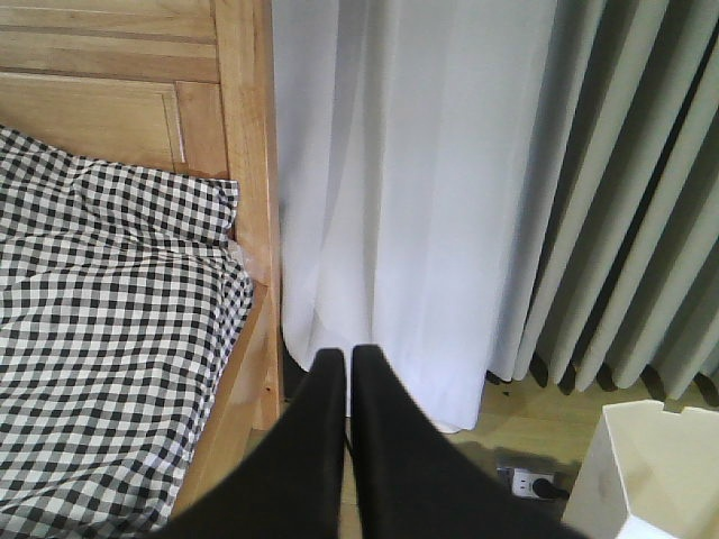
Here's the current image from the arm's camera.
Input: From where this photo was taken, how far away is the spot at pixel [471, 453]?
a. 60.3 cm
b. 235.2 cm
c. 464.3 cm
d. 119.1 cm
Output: d. 119.1 cm
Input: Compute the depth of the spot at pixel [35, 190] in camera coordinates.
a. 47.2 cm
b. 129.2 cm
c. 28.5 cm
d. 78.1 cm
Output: d. 78.1 cm
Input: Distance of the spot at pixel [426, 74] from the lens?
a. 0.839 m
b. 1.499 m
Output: a. 0.839 m
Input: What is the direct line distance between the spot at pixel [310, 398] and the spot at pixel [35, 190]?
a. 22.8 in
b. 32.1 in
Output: b. 32.1 in
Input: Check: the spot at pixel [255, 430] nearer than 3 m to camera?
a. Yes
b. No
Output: a. Yes
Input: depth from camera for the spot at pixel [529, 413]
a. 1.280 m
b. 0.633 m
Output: a. 1.280 m
